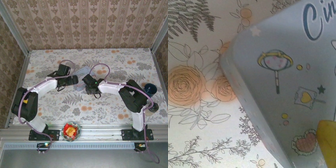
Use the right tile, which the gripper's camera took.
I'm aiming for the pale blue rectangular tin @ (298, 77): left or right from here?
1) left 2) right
2
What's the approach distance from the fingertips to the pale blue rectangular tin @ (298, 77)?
13 mm
